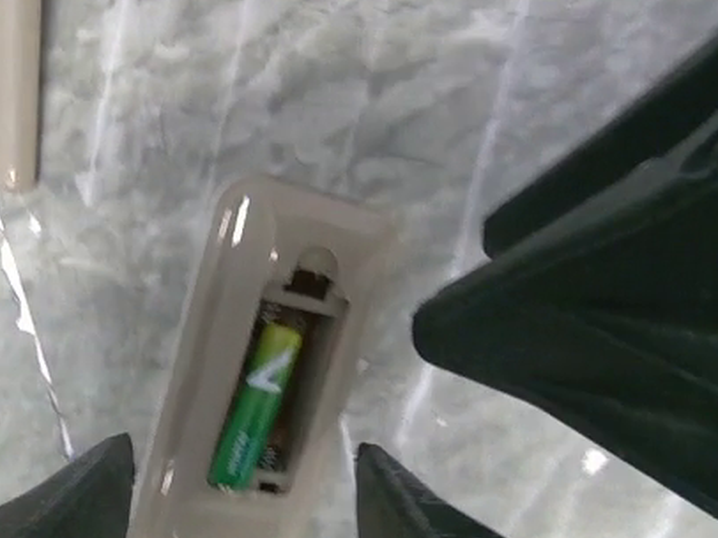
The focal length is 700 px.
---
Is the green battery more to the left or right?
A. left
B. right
A
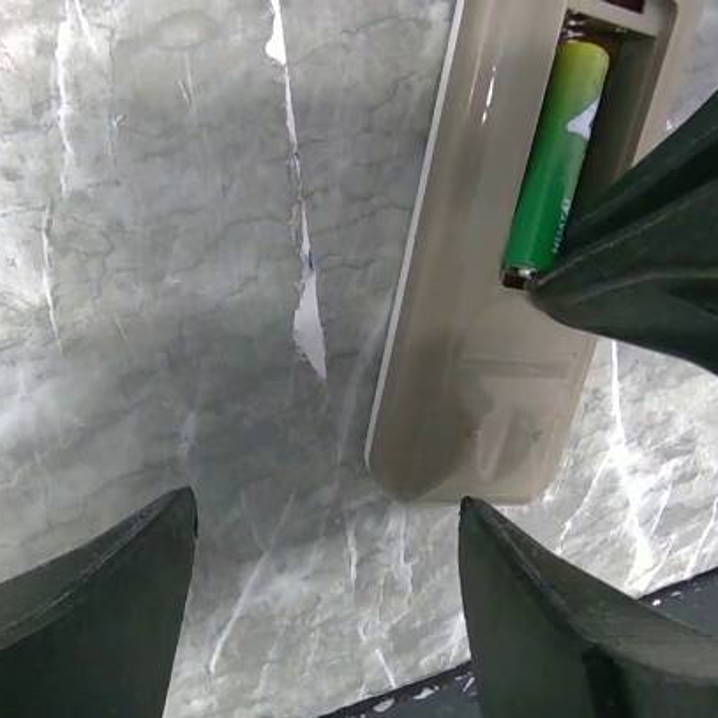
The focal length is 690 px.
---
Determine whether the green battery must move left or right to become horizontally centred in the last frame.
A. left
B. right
A
